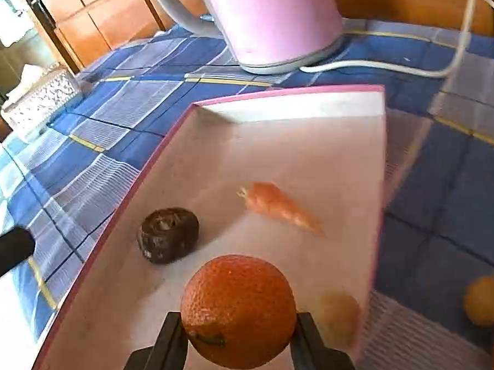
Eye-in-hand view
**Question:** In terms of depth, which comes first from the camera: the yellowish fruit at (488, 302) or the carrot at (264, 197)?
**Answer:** yellowish fruit

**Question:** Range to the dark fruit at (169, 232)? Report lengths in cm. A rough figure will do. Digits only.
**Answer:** 22

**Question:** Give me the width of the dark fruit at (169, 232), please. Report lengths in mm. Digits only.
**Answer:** 45

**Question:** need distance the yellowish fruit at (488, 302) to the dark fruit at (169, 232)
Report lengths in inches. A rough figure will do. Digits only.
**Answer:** 8

